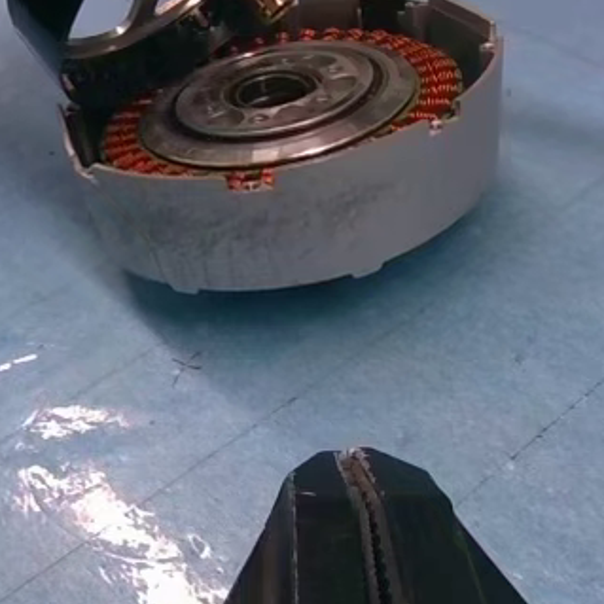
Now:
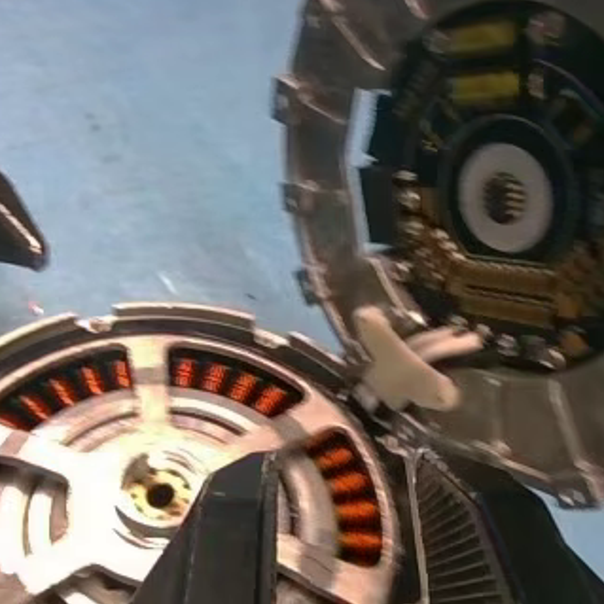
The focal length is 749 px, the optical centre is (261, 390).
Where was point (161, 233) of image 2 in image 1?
hidden
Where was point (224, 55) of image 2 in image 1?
out of view
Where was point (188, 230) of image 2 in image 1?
hidden
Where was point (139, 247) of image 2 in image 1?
hidden
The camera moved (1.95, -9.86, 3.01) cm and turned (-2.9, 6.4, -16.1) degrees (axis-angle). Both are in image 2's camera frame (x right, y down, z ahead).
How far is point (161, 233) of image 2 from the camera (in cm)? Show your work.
Same point in image 1: hidden, so can't triangulate
Depth by eye ~ 23.8 cm
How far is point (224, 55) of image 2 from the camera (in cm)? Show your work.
Same point in image 1: out of view, so can't triangulate
Depth by eye ~ 31.7 cm
